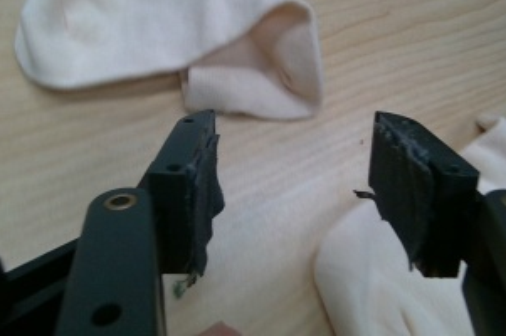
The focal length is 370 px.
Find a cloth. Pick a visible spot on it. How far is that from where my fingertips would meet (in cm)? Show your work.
Where the fingertips would meet: at (290, 158), depth ≈ 11.4 cm
Cloth: at (155, 12), depth ≈ 17.2 cm
Forward = object depth − fingertip depth = 17.2 − 11.4 = 5.8 cm
Right of the fingertips ≈ -5.9 cm
Down from the fingertips ≈ -6.5 cm
Distance = √(forward² + right² + down²) = √(5.8² + (-5.9)² + (-6.5)²) = 10.5 cm
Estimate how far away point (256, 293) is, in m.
0.120
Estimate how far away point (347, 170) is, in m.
0.155
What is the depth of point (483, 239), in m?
0.067
